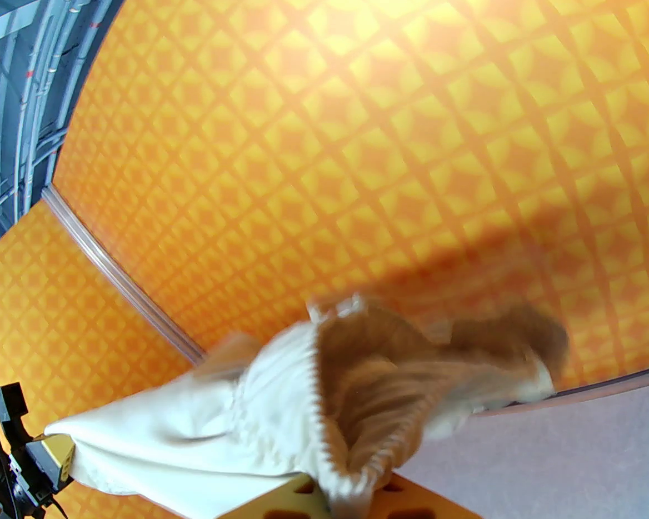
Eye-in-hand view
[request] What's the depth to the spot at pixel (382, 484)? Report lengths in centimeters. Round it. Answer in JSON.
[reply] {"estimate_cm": 7}
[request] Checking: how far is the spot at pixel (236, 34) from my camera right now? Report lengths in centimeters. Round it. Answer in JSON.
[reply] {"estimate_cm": 38}
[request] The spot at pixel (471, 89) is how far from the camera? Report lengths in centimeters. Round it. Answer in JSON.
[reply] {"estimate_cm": 32}
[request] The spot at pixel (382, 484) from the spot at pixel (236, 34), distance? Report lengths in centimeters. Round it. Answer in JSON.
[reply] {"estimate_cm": 46}
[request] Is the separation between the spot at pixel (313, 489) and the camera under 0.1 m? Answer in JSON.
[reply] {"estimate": true}
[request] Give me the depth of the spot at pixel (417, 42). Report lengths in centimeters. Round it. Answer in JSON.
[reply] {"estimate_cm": 31}
